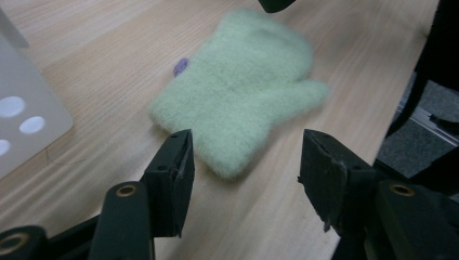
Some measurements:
The green fuzzy toy appears at a camera distance of 13.1 cm.
A gripper closing on the green fuzzy toy needs an opening of about 6.4 cm.
